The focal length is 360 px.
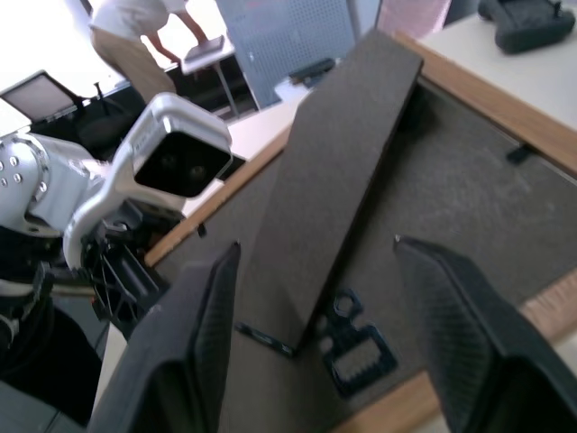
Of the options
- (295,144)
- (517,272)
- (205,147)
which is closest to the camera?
(517,272)

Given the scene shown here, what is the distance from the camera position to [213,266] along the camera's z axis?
0.081 meters

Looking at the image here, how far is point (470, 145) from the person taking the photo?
117 millimetres

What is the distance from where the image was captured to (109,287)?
168mm

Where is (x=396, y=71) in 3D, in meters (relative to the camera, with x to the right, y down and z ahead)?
(0.038, -0.049, 0.121)

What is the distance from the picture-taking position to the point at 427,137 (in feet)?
0.408

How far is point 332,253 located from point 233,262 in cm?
4.2

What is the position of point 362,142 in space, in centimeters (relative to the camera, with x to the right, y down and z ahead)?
(2.7, -2.5, 12.1)

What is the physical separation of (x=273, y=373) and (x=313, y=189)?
6.6 cm

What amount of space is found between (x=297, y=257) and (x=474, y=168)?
66mm

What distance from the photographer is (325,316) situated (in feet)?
0.402

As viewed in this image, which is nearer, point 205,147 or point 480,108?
point 480,108

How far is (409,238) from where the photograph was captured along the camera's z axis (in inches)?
3.63

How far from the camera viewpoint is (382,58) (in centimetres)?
12.4

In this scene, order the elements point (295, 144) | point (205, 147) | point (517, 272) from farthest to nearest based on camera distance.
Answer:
point (205, 147) > point (295, 144) > point (517, 272)

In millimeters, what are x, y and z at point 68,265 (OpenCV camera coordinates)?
(-116, 27, 191)

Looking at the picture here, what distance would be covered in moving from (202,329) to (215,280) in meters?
0.014

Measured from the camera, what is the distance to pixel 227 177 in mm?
208

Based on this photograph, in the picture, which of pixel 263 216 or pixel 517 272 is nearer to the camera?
pixel 517 272

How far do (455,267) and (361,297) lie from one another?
0.047 metres

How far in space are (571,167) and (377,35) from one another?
7.5 centimetres

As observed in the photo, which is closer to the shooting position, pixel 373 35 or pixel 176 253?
pixel 373 35

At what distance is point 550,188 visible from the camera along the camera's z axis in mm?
100
